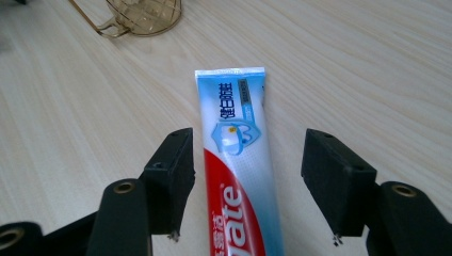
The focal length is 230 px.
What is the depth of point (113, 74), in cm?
21.9
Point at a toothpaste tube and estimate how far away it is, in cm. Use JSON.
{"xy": [243, 216], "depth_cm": 12.5}
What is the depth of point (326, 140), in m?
0.086
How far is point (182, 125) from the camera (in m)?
0.186
